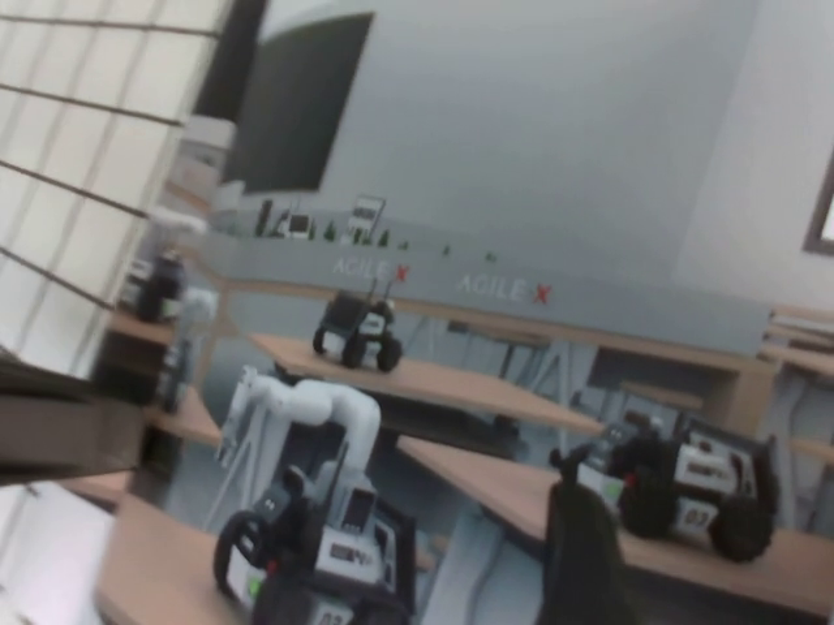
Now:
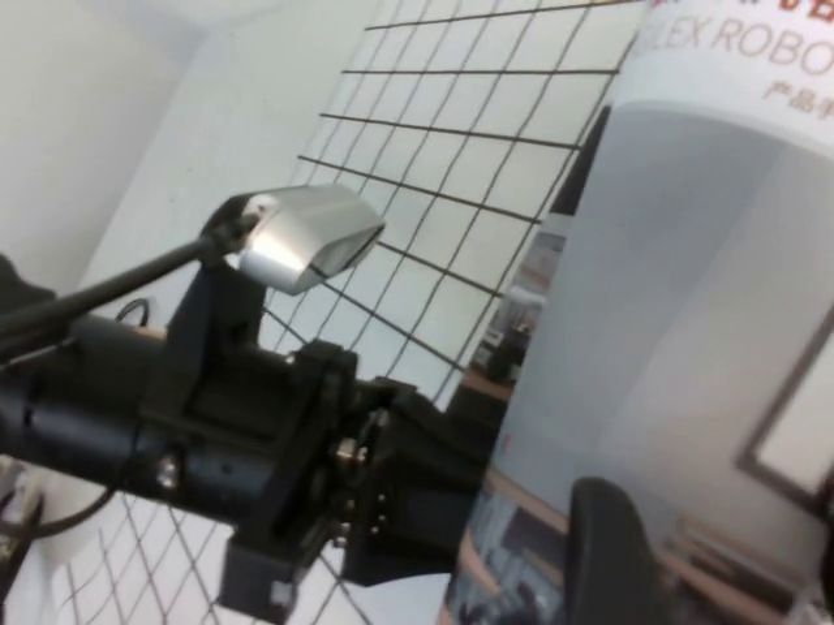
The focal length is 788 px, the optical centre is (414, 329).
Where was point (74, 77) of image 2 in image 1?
out of view
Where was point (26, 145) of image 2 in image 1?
out of view
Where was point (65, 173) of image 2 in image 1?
out of view
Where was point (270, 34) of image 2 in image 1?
out of view
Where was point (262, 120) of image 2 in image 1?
out of view
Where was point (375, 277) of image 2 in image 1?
out of view
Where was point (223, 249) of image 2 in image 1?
moved
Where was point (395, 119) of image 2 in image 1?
out of view
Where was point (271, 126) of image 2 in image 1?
out of view
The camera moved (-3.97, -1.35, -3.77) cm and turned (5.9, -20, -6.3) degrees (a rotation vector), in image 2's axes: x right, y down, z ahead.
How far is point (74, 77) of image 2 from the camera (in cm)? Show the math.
In image 1: out of view, so can't triangulate
Depth ~ 118.5 cm
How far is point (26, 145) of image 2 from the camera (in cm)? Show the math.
In image 1: out of view, so can't triangulate
Depth ~ 120.4 cm
